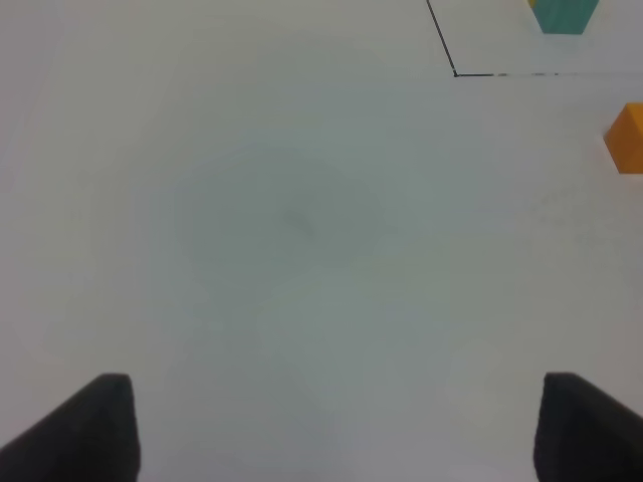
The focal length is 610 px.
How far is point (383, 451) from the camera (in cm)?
34.5
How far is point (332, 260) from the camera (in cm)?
41.6
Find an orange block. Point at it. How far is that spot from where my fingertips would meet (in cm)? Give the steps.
Where the fingertips would meet: at (343, 393), depth ~ 12.4 cm
Orange block: at (626, 137), depth ~ 48.1 cm
Forward = object depth - fingertip depth = 48.1 - 12.4 = 35.7 cm
Right of the fingertips ~ 23.0 cm
Down from the fingertips ~ -11.4 cm
Total distance = sqrt(forward**2 + right**2 + down**2) = sqrt(35.7**2 + 23.0**2 + (-11.4)**2) = 44.0 cm
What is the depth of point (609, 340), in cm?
40.0
